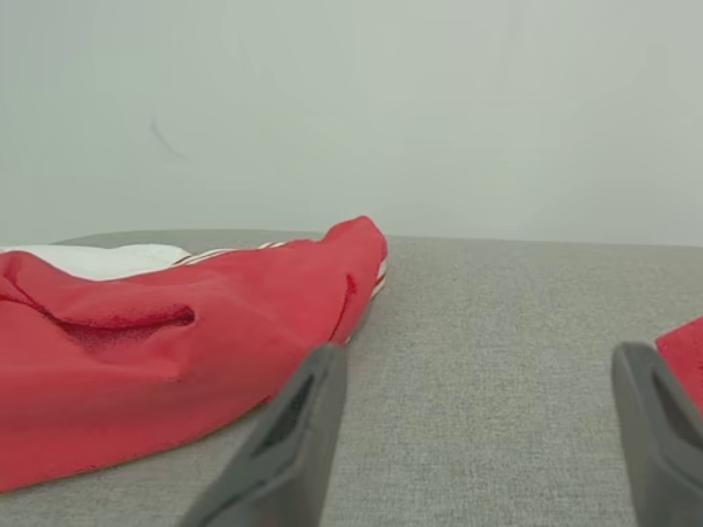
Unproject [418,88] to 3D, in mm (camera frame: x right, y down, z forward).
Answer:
(58, -147, 576)

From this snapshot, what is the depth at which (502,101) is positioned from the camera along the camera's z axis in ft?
1.865

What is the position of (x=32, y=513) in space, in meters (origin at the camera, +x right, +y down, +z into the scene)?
(-0.107, 0.085, 0.243)

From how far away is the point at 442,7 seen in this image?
0.549 m

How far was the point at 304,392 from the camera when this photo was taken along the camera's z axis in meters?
0.099

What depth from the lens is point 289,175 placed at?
621mm

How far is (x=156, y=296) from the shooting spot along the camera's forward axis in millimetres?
260

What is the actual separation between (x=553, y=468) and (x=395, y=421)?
0.064m

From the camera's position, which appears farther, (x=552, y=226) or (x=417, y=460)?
(x=552, y=226)

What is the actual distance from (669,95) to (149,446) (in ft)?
1.626

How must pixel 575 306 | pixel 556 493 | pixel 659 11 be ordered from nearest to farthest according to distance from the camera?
pixel 556 493, pixel 575 306, pixel 659 11

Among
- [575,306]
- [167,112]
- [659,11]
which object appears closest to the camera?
[575,306]

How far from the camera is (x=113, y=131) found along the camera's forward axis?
0.629 m

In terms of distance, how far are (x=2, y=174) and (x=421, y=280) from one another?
454 millimetres

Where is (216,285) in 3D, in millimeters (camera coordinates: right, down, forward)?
(-47, 8, 250)

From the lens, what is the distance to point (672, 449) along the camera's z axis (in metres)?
0.073

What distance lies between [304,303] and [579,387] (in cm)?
12.1

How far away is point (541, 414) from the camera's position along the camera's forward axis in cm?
25.9

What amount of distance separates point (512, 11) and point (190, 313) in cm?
41.3

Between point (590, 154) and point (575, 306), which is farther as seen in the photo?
point (590, 154)

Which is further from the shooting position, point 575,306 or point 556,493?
point 575,306

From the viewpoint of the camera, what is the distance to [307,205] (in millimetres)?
630

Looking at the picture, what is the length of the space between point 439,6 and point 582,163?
0.179m
